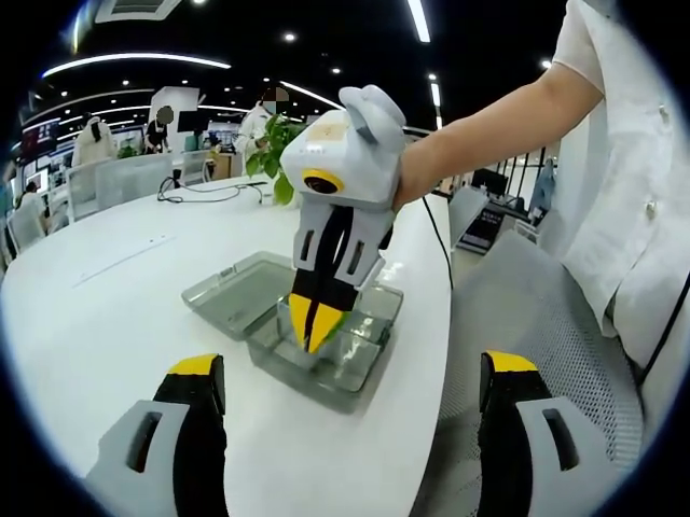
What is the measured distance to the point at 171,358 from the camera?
0.169m

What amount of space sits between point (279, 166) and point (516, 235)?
0.640m

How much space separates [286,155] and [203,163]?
3108 millimetres

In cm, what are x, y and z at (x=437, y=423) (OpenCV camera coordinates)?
(9.0, 17.2, 17.5)

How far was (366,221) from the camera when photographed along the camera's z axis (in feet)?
0.562

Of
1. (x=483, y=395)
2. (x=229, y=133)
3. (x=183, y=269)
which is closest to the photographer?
(x=483, y=395)

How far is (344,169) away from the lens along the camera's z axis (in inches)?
4.84

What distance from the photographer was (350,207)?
0.187 m

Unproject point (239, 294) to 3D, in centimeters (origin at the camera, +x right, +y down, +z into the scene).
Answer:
(-13.8, 4.6, 25.8)

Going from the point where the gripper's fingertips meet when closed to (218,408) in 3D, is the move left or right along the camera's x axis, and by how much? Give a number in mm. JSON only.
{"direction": "left", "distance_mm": 54}

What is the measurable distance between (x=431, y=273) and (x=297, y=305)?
34.1 centimetres

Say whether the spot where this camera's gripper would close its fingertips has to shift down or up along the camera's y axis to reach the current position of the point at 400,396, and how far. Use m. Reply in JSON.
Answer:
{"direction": "down", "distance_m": 0.080}

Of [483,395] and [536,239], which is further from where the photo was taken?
[536,239]

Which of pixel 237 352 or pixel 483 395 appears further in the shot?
pixel 237 352

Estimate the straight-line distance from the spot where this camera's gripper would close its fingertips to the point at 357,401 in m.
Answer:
0.102

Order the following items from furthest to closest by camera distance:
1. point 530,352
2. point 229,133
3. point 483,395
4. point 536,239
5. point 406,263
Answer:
point 229,133 > point 536,239 > point 406,263 > point 530,352 > point 483,395

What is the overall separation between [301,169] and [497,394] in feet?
0.505

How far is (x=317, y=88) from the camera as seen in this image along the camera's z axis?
4051 mm

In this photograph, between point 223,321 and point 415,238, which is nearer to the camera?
point 223,321

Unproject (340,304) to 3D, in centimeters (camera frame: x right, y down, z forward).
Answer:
(-0.8, 3.5, 16.8)

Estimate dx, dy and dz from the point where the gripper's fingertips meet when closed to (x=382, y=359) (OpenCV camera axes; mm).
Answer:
(32, 56, 121)

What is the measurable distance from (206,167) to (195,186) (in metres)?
2.119

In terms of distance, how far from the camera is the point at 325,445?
0.450ft

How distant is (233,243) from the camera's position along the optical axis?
425 millimetres

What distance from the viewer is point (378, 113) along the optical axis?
0.111 meters

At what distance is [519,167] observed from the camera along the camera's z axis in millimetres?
3610

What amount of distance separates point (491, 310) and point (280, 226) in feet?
1.606
